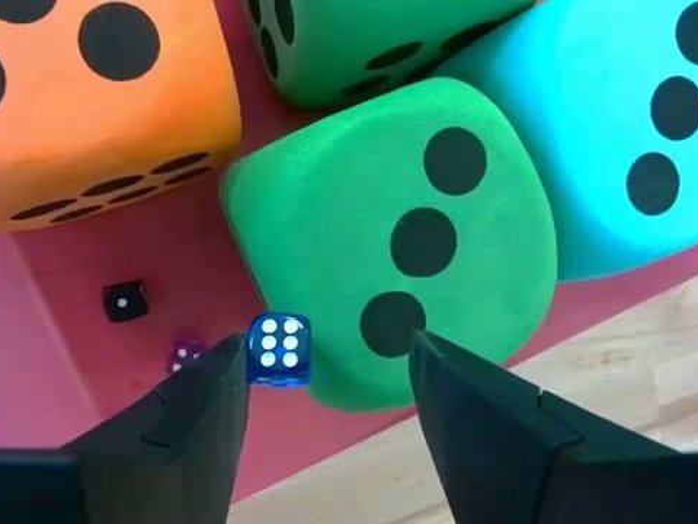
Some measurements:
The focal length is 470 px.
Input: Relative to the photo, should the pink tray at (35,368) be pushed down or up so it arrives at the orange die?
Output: up
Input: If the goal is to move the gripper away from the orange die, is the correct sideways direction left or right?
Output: right
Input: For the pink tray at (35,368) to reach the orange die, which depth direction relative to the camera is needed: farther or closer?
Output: closer
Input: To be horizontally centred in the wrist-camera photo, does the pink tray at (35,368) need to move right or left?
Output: right
